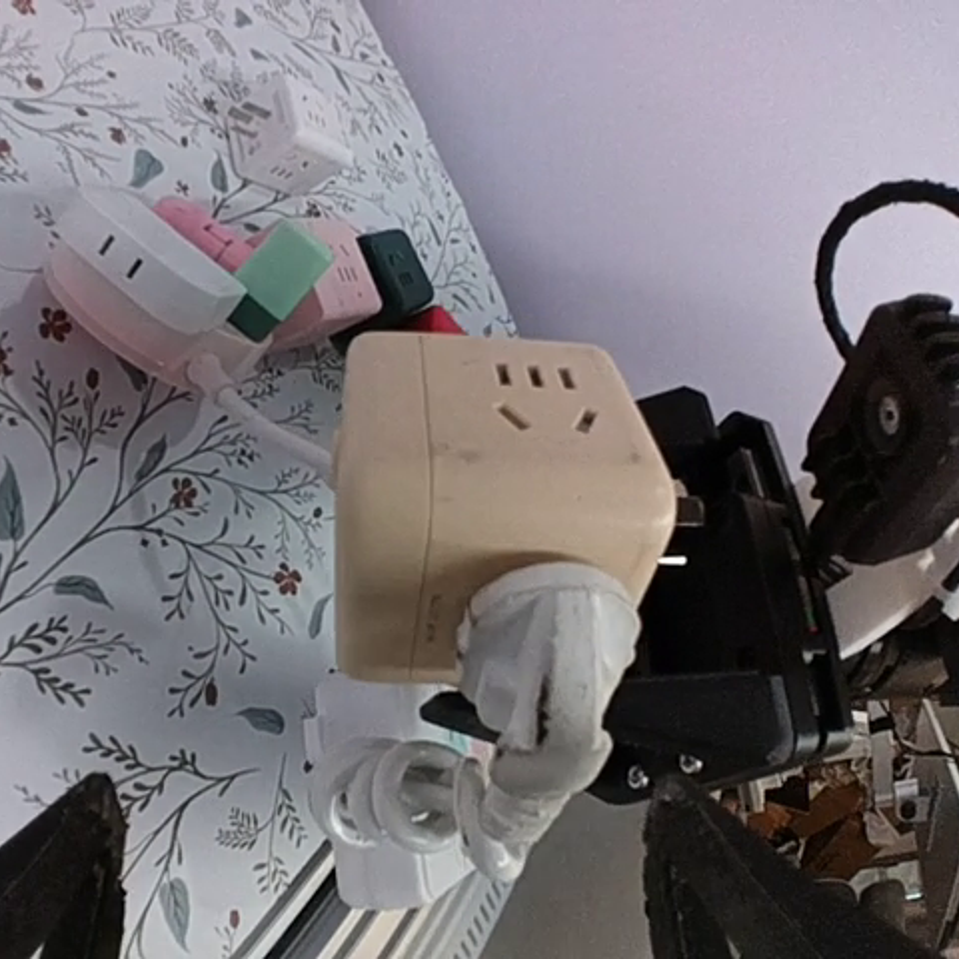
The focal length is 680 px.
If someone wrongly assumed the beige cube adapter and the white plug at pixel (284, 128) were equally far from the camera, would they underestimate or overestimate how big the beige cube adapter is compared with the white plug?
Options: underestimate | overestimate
overestimate
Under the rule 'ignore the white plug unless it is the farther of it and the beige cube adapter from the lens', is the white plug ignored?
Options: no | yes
no
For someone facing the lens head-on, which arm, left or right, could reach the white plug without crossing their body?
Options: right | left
right
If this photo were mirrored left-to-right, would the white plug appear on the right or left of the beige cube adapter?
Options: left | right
right
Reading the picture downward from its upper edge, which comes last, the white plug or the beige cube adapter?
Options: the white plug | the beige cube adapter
the beige cube adapter
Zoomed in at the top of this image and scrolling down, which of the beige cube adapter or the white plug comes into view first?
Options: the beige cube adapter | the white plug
the white plug
